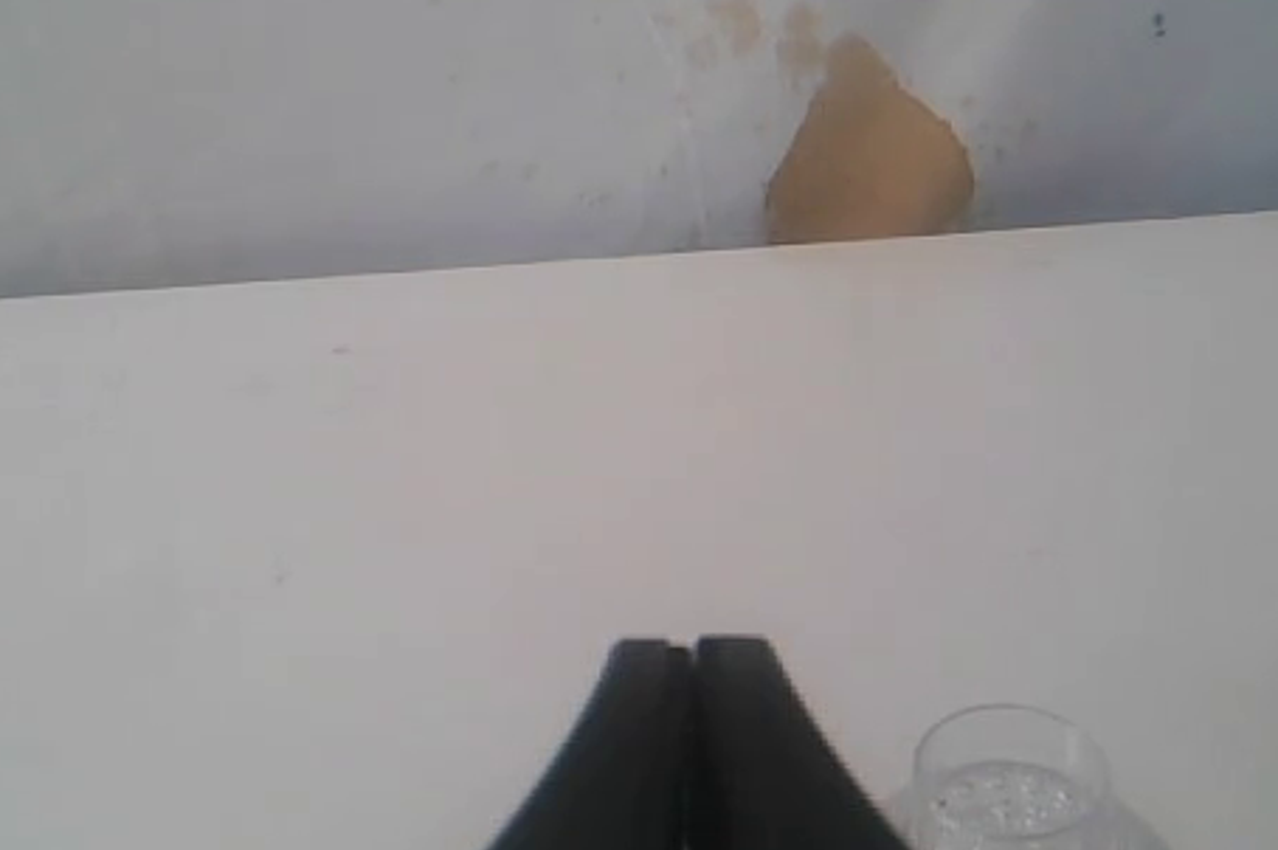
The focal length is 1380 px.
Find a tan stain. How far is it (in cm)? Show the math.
Pixel: (868, 156)
Opposite edges: (868, 43), (868, 237)
Size in pixels = 237 - 43 = 194 px
Actual size: about 10.2 cm
Depth = focal length * actual size / size in pixels = 1380 * 10.2 / 194 = 72.6 cm
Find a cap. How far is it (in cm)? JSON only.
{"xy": [1042, 845], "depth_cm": 29.1}
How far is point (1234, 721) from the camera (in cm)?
38.3
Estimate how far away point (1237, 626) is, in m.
0.417
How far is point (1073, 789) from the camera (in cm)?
30.2
